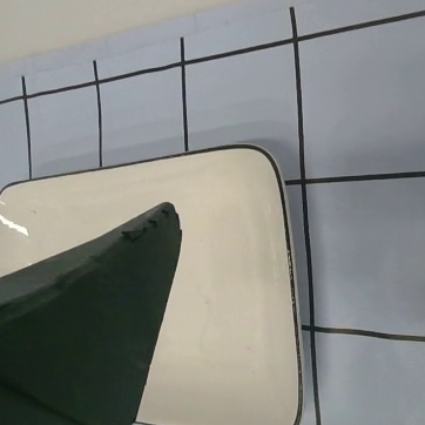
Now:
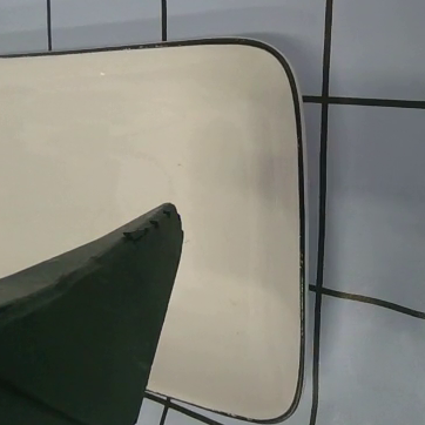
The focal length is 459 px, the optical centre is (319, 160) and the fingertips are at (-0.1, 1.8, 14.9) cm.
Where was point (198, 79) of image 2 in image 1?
[211, 176]
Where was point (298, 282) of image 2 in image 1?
[292, 317]
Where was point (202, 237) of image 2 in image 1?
[219, 297]
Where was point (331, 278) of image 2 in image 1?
[320, 318]
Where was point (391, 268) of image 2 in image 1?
[366, 303]
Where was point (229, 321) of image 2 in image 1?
[244, 364]
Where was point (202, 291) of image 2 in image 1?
[222, 343]
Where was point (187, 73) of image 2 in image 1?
[202, 172]
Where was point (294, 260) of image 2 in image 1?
[287, 298]
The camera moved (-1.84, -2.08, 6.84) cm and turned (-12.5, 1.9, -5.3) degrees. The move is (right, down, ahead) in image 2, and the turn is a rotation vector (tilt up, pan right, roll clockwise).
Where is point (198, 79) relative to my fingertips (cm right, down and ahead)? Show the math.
Same point in image 1: (211, 176)
Lens distortion: small
Corrected for the turn = (211, 176) rotated by (12.5, -1.9, 5.3) degrees = (196, 64)
Parallax in y = 64 - 79 = -15 px
Pixels from centre = 64 - 160 = -96 px
Depth = (focal length * move down - pixels from centre * move ahead) / parallax = (459 * (-2.08) - (-96) * 6.84) / (-15) = (-954.72 - (-656.64)) / (-15) = -298.08 / (-15) = 19.9 cm
Right of the camera = (x - centre x) * depth / focal length = (198 - 319) * 19.9 / 459 = -5.2 cm
Down from the camera = (y - centre y) * depth / focal length = (79 - 160) * 19.9 / 459 = -3.5 cm
Offset = (right, down, depth) - fingertips = (-5.2, -3.5, 19.9) - (-0.1, 1.8, 14.9) = (-5.1, -5.3, 5.0) cm
Would closing now pinch that exact spot? no
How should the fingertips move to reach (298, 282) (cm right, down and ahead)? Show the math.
Same point in image 1: (292, 317)
Lens distortion: small
Corrected for the turn = (292, 317) rotated by (12.5, -1.9, 5.3) degrees = (269, 208)
Parallax in y = 208 - 282 = -74 px
Pixels from centre = 208 - 160 = 48 px
Depth = (focal length * move down - pixels from centre * move ahead) / parallax = (459 * (-2.08) - 48 * 6.84) / (-74) = (-954.72 - 328.32) / (-74) = -1283.04 / (-74) = 17.3 cm
Right of the camera = (x - centre x) * depth / focal length = (298 - 319) * 17.3 / 459 = -0.8 cm
Down from the camera = (y - centre y) * depth / focal length = (282 - 160) * 17.3 / 459 = 4.6 cm
Offset = (right, down, depth) - fingertips = (-0.8, 4.6, 17.3) - (-0.1, 1.8, 14.9) = (-0.7, 2.8, 2.4) cm
Would closing now pinch that exact spot? no
